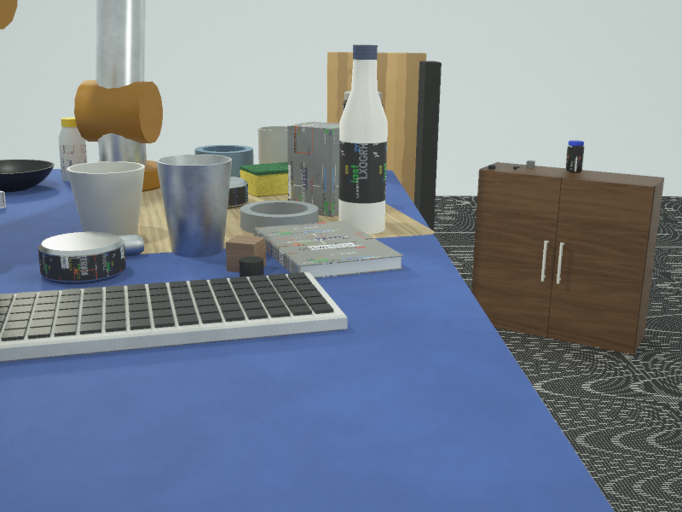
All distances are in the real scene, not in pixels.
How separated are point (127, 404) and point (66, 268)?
284 mm

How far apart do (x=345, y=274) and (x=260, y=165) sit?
48.6 cm

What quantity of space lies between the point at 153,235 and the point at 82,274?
0.673ft

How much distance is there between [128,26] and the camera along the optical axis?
1.195m

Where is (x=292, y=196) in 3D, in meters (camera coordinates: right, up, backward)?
(-0.068, 0.084, -1.098)

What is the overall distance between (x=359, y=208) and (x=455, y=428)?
50.7cm

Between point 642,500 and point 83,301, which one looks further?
point 642,500

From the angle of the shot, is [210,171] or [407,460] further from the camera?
[210,171]

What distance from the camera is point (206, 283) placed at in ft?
2.373

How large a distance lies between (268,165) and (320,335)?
25.43 inches

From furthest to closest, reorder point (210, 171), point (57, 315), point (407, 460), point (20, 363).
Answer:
point (210, 171)
point (57, 315)
point (20, 363)
point (407, 460)

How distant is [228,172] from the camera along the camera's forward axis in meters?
0.862

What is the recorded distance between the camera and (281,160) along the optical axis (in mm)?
1292

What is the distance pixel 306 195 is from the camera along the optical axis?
108.5 centimetres

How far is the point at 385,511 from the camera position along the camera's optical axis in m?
0.408

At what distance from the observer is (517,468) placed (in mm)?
450

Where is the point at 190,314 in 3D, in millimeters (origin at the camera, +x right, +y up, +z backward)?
(-126, -49, -645)

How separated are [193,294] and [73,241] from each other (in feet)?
0.603

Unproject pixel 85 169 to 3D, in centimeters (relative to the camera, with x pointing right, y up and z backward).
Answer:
(-31.8, 10.8, -96.4)

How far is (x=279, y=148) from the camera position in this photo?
128.6 centimetres

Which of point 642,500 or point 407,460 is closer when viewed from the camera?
point 407,460

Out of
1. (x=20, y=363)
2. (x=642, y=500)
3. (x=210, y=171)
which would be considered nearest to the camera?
(x=20, y=363)

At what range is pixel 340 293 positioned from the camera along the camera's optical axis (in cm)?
75.2
